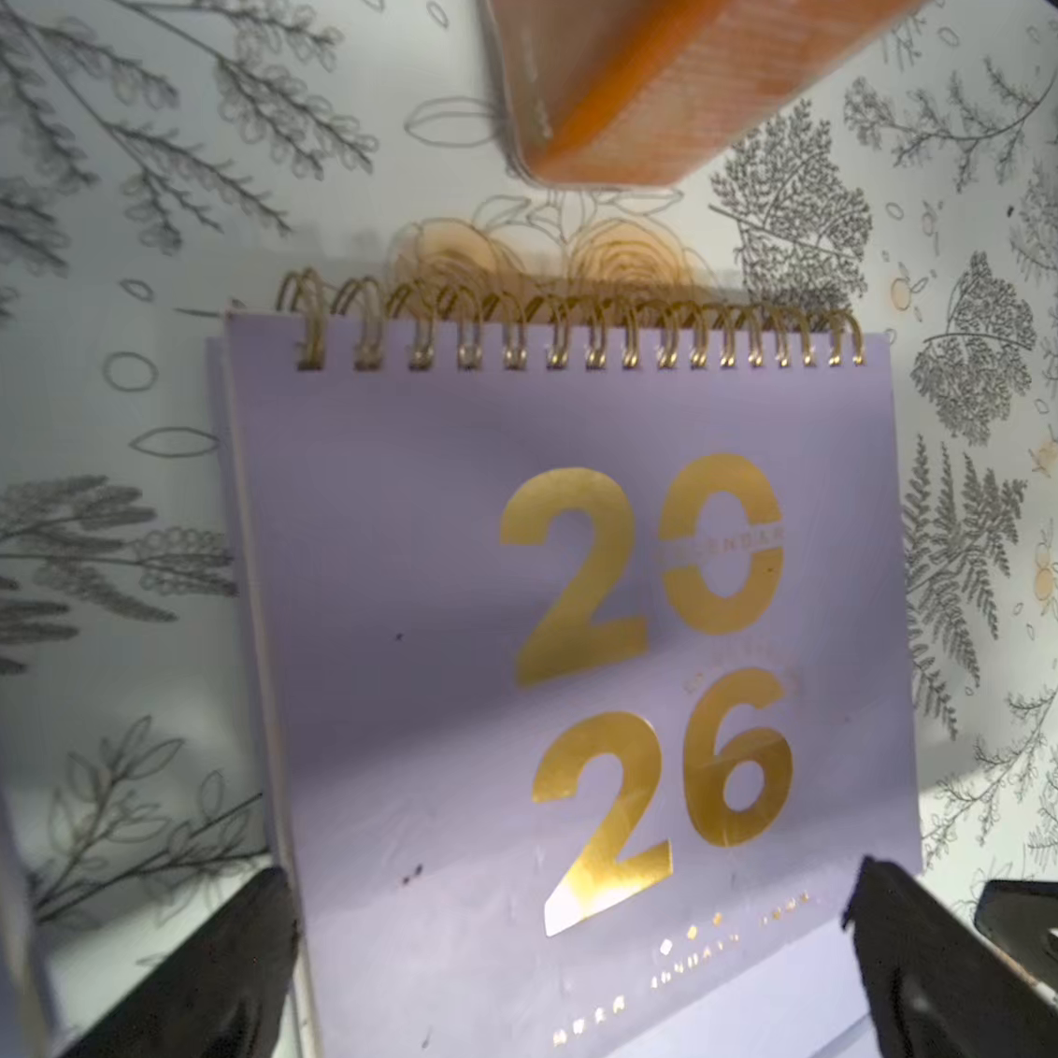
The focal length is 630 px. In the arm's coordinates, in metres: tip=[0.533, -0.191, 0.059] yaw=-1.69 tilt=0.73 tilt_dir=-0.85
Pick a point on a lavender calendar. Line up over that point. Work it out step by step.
Lavender calendar: pixel (576, 571)
Spot straight below the gripper: (502, 832)
Error right in the image ~ 0.014 m
Error up in the image ~ 0.045 m
Image right, in the arm's axes = (cos(yaw), sin(yaw)) = (cos(-1.69), sin(-1.69)) = (-0.119, -0.993)
Image up, in the arm's axes = (-sin(yaw), cos(yaw)) = (0.993, -0.119)
Move = error right * image right + error up * image up = 0.014 * (-0.119, -0.993) + 0.045 * (0.993, -0.119) = (0.043, -0.019) m
New position = tip + move = (0.533, -0.191) + (0.043, -0.019) = (0.576, -0.210) m
Distance to move = sqrt(0.043**2 + (-0.019)**2) = 0.047 m
Lined up already (within 0.02 m)? 0.047 >= 0.02, so no
